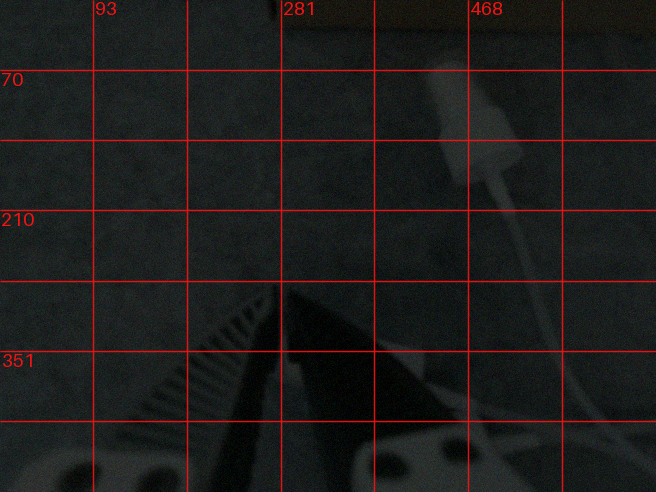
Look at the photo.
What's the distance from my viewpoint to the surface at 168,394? about 9.2 cm
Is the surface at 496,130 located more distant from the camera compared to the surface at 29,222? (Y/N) N
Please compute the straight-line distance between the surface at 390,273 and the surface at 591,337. about 7.9 cm
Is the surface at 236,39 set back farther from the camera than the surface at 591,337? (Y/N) Y
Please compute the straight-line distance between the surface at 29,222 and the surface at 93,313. about 4.6 cm
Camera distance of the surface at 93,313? about 17.9 cm
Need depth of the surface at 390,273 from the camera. about 18.0 cm
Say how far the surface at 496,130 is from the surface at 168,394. about 13.0 cm
